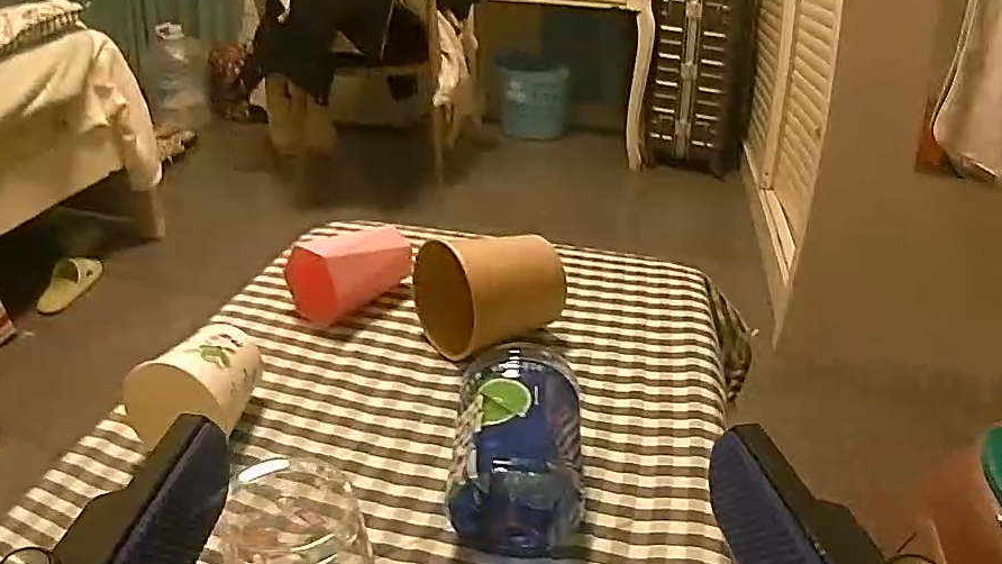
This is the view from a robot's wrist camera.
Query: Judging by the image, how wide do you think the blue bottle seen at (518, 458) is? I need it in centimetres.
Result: 6.3 centimetres
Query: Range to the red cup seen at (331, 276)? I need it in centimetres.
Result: Around 50.7 centimetres.
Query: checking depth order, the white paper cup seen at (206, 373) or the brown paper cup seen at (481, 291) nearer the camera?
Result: Closer: the white paper cup
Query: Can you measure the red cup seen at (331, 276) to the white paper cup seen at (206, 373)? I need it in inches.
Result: Roughly 6.2 inches in a straight line.
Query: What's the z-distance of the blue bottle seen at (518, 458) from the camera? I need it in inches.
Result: Its depth is about 12.2 inches.
